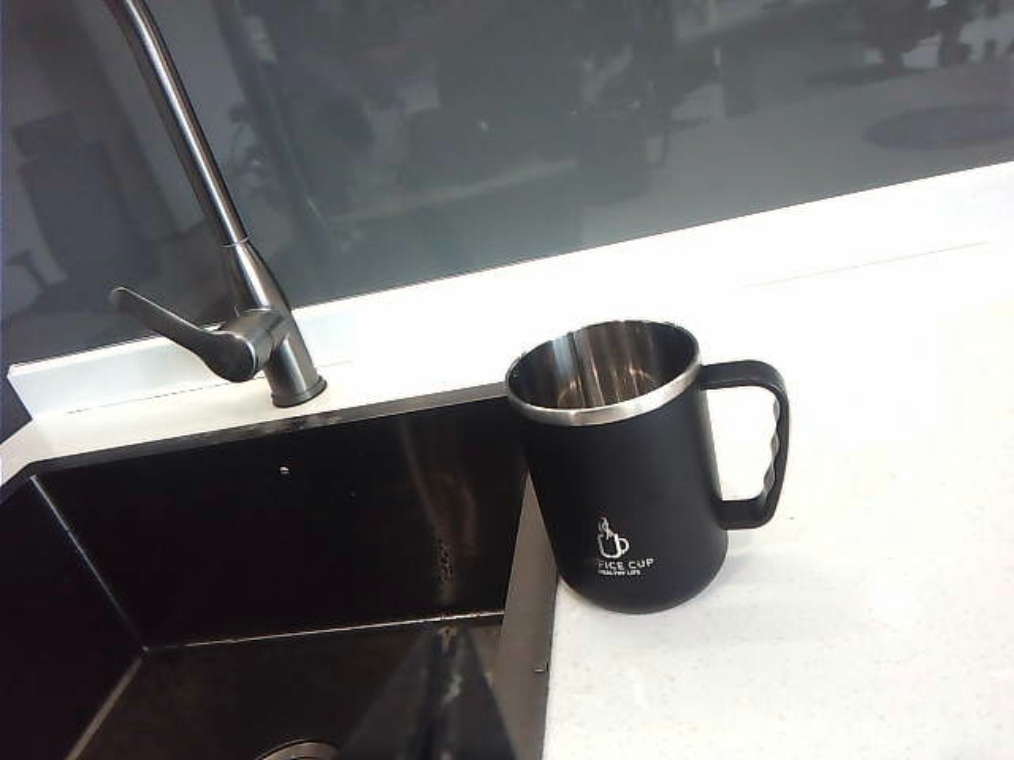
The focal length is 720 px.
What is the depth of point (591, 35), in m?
0.547
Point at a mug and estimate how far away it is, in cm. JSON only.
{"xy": [653, 513], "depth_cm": 29.0}
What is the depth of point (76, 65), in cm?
59.9
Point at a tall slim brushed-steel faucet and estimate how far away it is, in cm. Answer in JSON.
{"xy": [262, 339], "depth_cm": 56.0}
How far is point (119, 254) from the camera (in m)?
0.674
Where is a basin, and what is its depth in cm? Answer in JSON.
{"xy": [270, 589], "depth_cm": 62.7}
